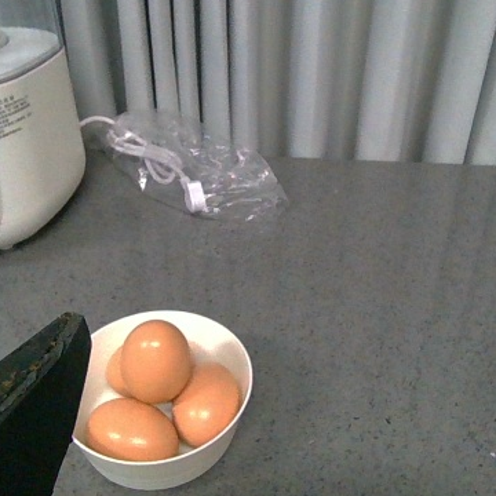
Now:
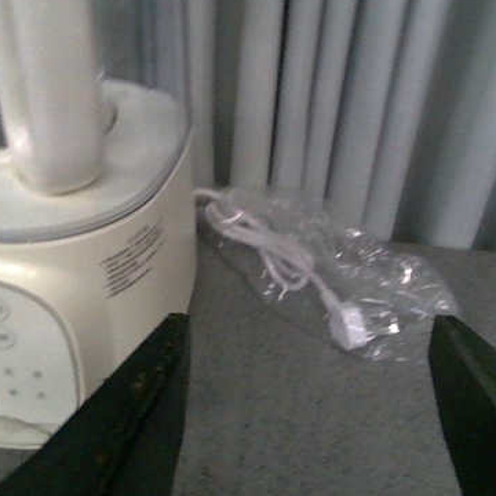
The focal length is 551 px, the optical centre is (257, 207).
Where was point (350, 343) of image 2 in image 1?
[192, 206]
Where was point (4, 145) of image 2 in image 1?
out of view
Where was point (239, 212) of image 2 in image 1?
[128, 133]
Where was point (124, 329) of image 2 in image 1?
[5, 169]
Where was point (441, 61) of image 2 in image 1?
[265, 5]
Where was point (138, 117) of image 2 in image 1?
[24, 42]
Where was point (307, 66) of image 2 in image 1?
[166, 15]
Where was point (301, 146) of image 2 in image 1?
[173, 80]
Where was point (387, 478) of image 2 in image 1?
[198, 276]
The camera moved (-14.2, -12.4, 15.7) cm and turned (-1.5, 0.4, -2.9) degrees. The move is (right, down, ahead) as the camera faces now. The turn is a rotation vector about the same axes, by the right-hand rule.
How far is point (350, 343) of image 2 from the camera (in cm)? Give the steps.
Match in image 1: (192, 206)
Lens distortion: small
Corrected for the turn = (192, 206) rotated by (1.5, -0.4, 2.9) degrees = (189, 188)
Parallax in x = 189 - 350 = -161 px
Pixels from centre = 189 - 257 = -68 px
Depth = (focal length * move right - pixels from centre * move ahead) / parallax = (551 * (-14.2) - (-68) * 15.7) / (-161) = (-7824.2 - (-1067.6)) / (-161) = -6756.6 / (-161) = 42.0 cm
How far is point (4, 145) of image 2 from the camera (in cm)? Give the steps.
Match in image 1: out of view, so can't triangulate
Depth ≈ 29.0 cm
